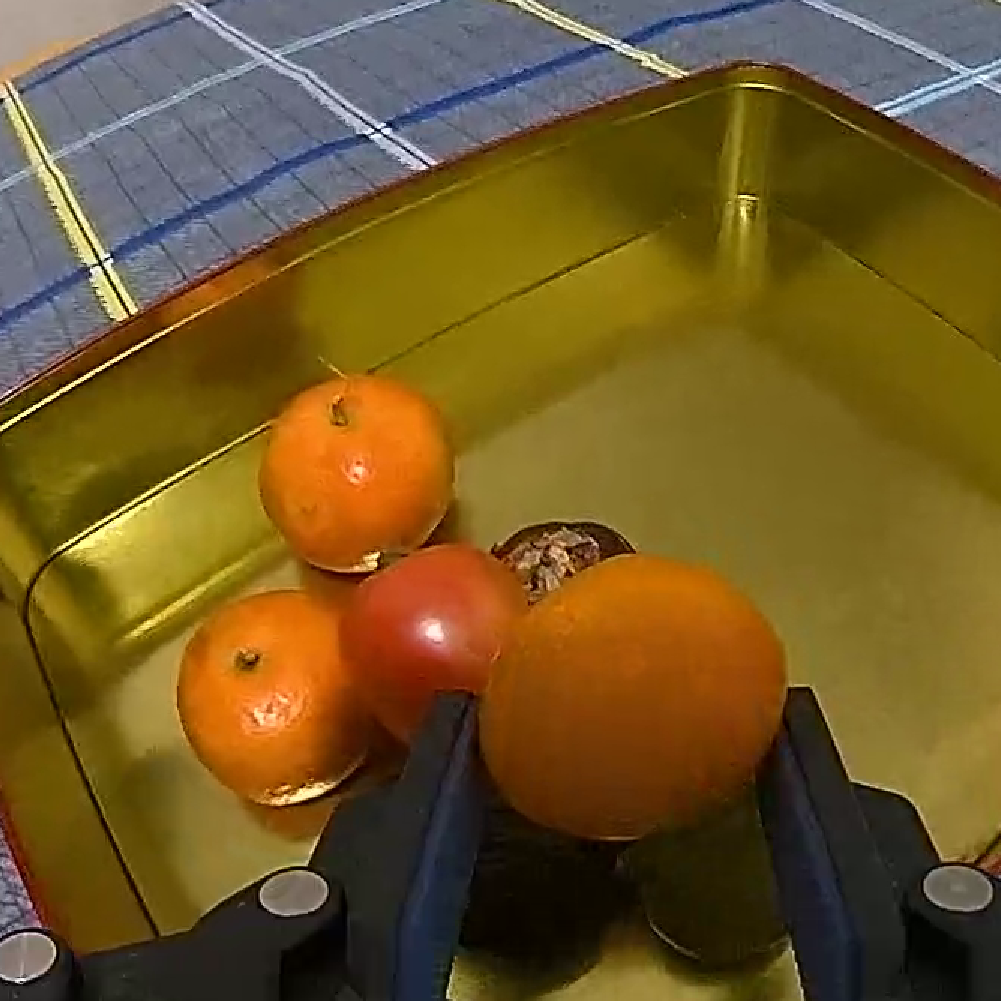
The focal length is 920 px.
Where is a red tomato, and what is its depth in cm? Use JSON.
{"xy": [429, 623], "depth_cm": 13.9}
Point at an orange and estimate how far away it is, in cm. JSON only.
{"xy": [629, 710], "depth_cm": 9.9}
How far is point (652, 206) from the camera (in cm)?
25.0
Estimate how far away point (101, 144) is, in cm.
31.5
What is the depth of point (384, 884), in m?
0.079
